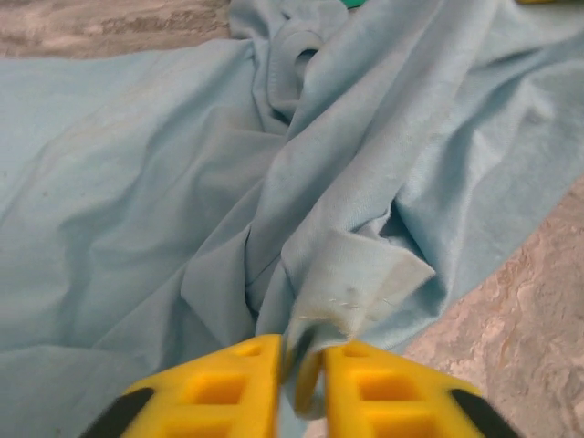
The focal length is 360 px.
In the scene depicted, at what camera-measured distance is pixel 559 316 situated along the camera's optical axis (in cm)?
26.6

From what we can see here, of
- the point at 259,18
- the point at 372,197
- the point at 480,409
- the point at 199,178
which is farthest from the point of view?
the point at 259,18

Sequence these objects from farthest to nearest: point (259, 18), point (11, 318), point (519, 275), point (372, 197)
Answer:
point (259, 18) > point (519, 275) > point (11, 318) > point (372, 197)

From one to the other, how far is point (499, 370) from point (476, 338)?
22mm

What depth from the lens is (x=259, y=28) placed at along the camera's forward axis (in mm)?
333

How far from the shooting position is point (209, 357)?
0.08m

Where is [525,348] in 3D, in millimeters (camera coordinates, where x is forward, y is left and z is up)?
(245, -158, -89)

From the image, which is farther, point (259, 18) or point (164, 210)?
point (259, 18)

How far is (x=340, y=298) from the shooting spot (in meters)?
0.08

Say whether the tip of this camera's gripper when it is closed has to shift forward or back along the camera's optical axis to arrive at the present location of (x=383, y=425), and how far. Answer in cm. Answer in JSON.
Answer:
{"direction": "back", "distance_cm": 3.4}

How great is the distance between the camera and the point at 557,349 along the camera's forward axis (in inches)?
9.82

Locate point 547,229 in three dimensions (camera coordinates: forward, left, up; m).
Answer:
(0.314, -0.222, -0.009)

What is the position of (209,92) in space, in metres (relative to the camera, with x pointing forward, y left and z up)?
(0.292, 0.071, 0.104)

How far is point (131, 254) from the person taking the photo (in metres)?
0.22

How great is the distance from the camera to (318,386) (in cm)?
8.4

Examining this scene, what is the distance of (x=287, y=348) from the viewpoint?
83 mm

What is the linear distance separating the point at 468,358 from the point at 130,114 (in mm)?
277

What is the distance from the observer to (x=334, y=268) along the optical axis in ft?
0.26

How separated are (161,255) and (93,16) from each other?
0.913 feet

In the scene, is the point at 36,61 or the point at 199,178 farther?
the point at 36,61

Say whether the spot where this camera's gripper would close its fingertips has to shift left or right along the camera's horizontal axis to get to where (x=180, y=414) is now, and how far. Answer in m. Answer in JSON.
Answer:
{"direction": "left", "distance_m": 0.020}

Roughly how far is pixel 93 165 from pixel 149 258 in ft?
0.21

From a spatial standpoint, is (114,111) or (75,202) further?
(114,111)

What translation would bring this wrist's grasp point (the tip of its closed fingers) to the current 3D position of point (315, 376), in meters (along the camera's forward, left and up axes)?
(-0.011, -0.003, -0.001)

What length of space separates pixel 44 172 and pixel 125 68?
0.14m

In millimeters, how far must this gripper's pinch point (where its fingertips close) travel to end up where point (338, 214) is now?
37

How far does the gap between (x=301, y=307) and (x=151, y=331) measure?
0.15 metres
